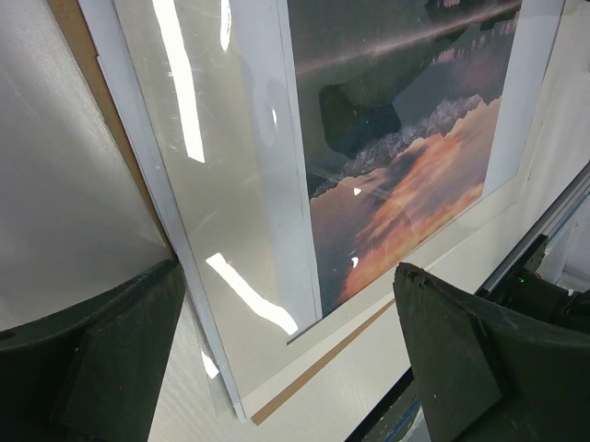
d_depth(point (546, 116), point (98, 143)) = 250 millimetres.
depth to point (314, 128) = 166 millimetres.
farther from camera (point (501, 58) vs point (118, 344)) = Point (501, 58).
closer: point (395, 119) or point (112, 202) = Point (112, 202).
